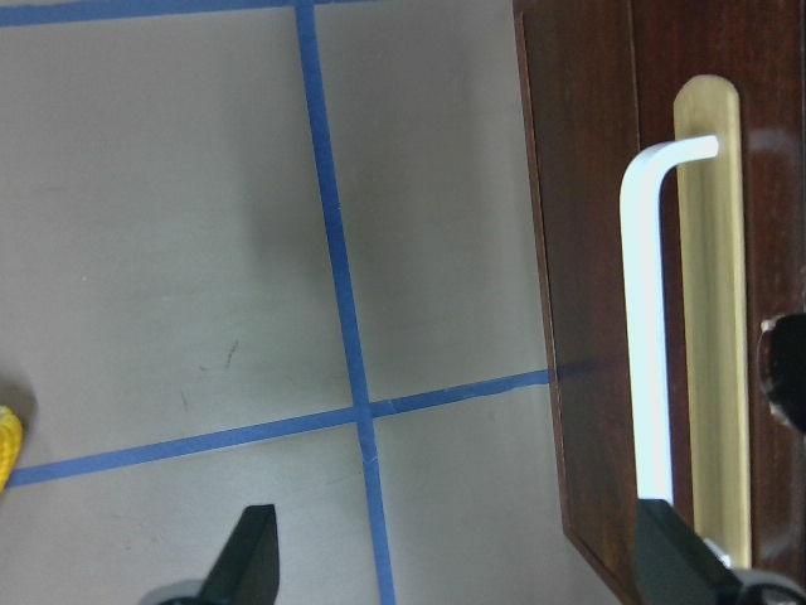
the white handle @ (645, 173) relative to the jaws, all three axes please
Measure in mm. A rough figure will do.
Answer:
right 67, up 97, forward 46
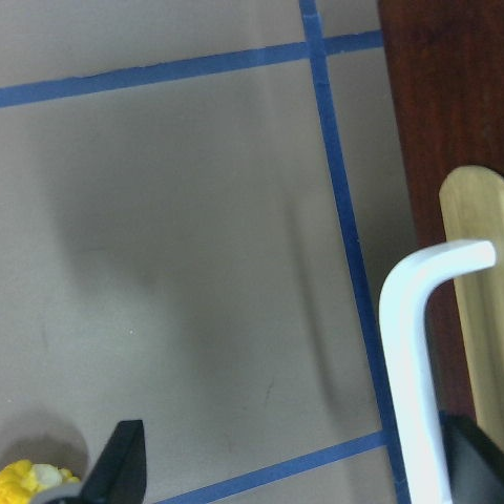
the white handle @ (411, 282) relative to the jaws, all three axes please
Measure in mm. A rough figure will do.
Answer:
right 30, up 53, back 25
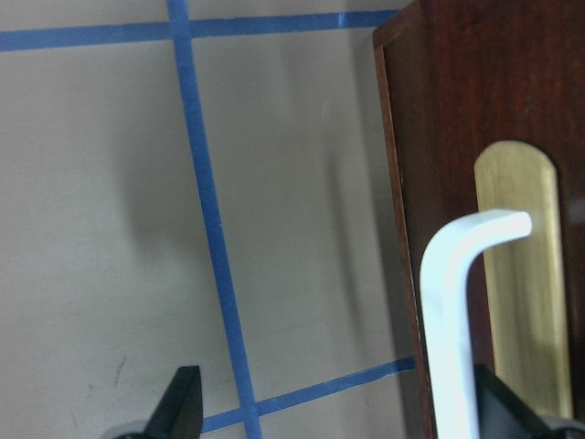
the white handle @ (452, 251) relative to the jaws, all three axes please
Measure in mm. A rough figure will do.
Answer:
right 38, up 50, back 18
